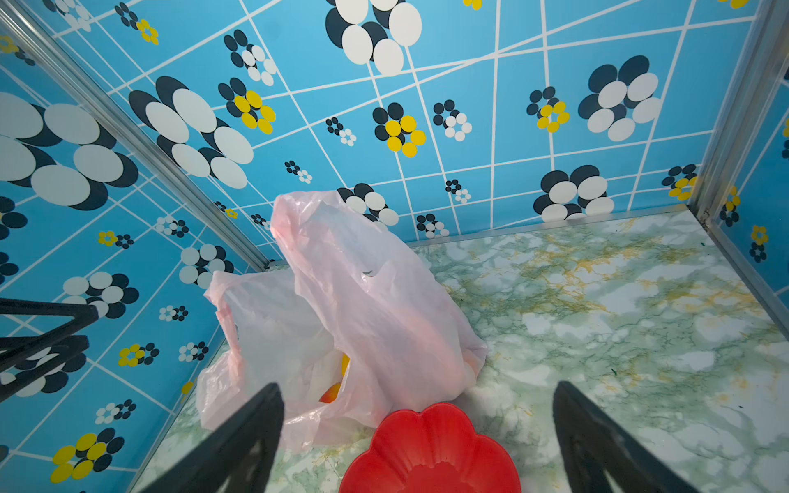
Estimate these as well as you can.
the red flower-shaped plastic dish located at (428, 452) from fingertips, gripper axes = right: 2.6 centimetres, down: 36.3 centimetres, forward: 17.6 centimetres
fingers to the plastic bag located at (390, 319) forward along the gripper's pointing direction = 17.7 centimetres
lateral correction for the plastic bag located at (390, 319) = left
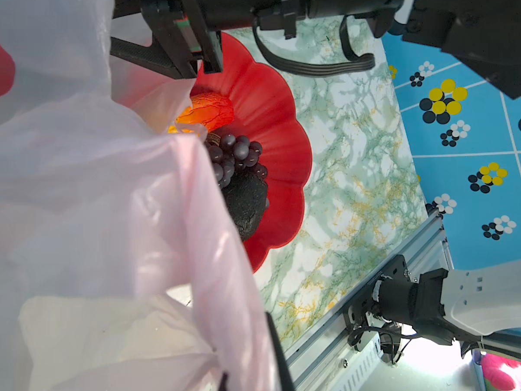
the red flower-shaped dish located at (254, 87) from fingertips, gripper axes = right: 0.7 centimetres, up: 0.1 centimetres, forward: 31.3 centimetres
